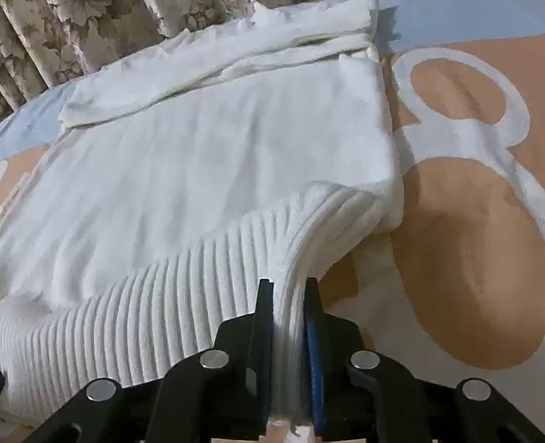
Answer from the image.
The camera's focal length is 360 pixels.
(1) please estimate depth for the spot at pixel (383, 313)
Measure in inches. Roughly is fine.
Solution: about 6 in
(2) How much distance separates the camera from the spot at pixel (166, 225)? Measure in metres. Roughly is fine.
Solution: about 0.22 m
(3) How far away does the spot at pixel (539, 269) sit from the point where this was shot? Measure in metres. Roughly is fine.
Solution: about 0.13 m
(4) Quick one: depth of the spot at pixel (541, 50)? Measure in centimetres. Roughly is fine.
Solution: about 24 cm
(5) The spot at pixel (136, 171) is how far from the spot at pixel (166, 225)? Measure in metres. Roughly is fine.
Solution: about 0.08 m
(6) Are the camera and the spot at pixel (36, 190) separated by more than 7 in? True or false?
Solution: true
